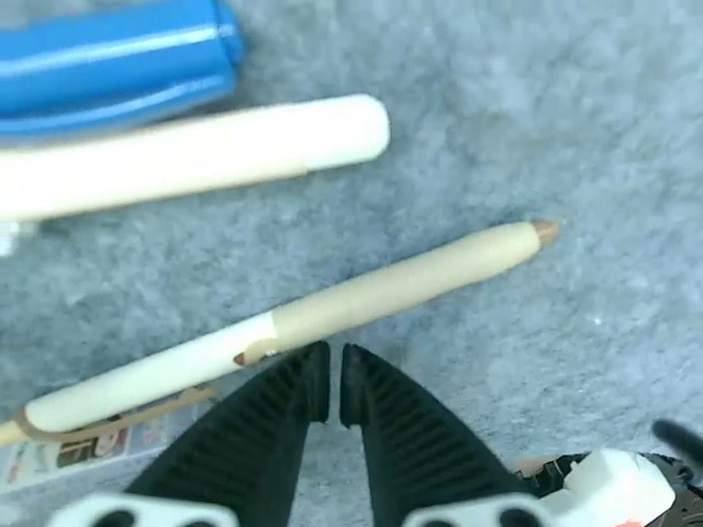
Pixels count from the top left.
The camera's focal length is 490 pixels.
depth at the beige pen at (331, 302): 4.5 in.
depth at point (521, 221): 4.5 in.
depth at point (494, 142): 4.0 in.
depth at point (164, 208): 3.8 in.
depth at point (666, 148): 4.3 in.
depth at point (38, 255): 3.8 in.
